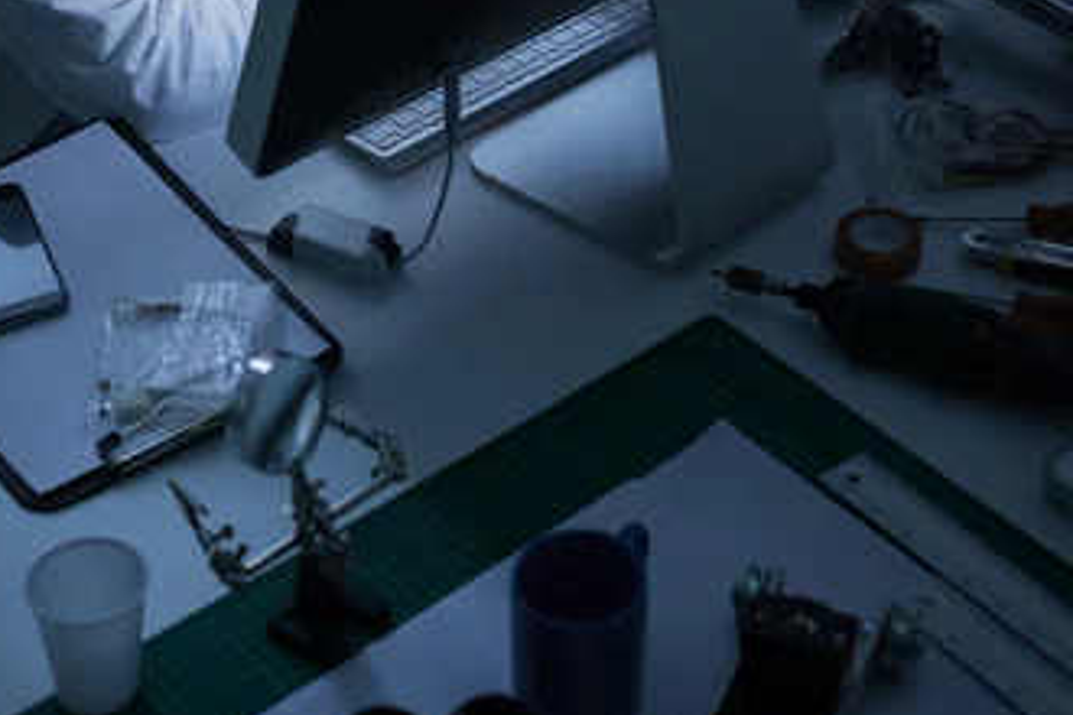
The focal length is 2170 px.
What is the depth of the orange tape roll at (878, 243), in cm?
158.0
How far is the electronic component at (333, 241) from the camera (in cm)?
160.5
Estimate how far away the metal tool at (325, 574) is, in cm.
133.1
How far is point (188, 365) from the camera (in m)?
1.521
